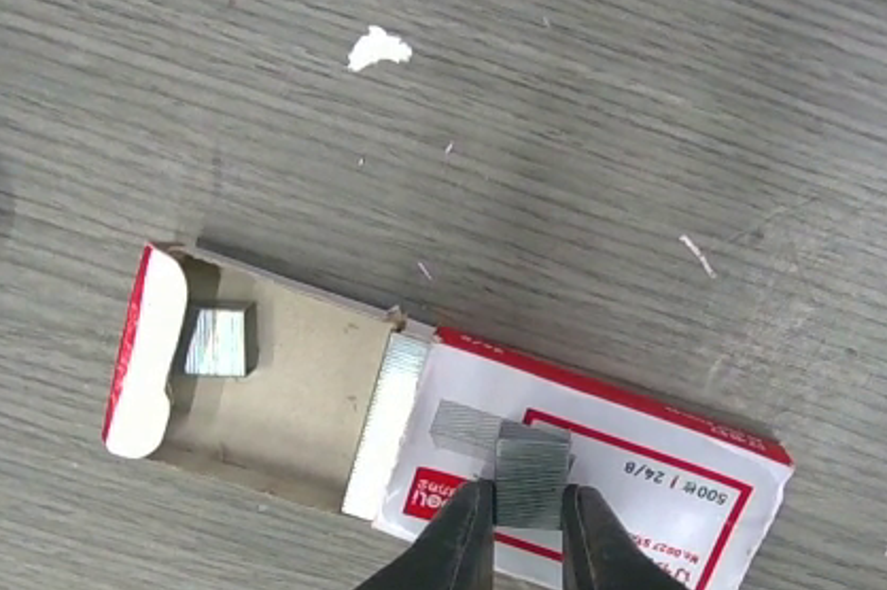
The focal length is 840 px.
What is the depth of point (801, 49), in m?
0.14
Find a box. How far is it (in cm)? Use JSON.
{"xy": [366, 414], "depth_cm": 15.2}
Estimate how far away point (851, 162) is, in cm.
14.2
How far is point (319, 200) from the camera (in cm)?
14.7
